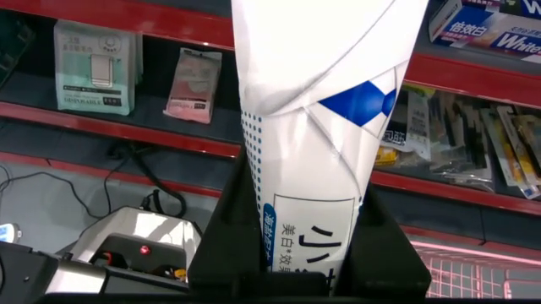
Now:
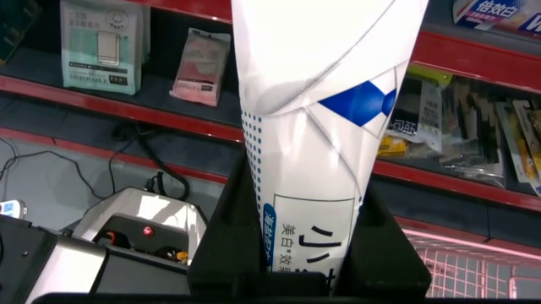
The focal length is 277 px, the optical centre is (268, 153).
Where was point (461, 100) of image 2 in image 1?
[447, 108]
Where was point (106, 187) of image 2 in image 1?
[101, 206]
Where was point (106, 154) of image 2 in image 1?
[102, 174]
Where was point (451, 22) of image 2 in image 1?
[428, 41]
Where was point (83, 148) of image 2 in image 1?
[77, 168]
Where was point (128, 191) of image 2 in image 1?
[123, 210]
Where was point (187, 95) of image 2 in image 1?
[180, 114]
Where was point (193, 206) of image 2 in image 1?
[189, 223]
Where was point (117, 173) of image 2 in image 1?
[113, 192]
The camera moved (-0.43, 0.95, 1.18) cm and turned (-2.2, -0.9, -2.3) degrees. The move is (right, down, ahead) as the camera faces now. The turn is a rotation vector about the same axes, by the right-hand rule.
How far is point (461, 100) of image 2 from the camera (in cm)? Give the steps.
In image 1: (447, 108)
Lens distortion: small
With the camera's turn undone = (447, 108) rotated by (2.2, 0.9, 2.3) degrees = (456, 104)
Disparity in x = 456 - 461 = -5 px, too small to triangulate
Depth by eye ≈ 72.3 cm
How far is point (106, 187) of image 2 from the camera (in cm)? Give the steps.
In image 1: (101, 206)
Lens distortion: small
With the camera's turn undone = (101, 206) rotated by (2.2, 0.9, 2.3) degrees = (106, 188)
Disparity in y = 188 - 187 = 1 px, too small to triangulate
Depth by eye ≈ 114.2 cm
